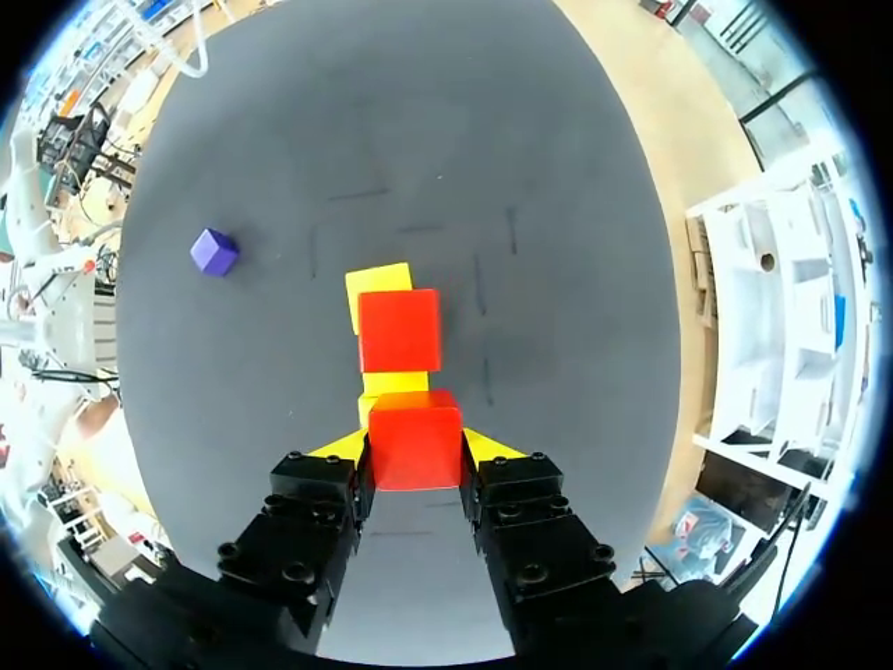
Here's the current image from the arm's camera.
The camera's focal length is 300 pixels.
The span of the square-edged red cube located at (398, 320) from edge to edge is 3.0 cm.
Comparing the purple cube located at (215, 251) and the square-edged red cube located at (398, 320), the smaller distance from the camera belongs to the square-edged red cube.
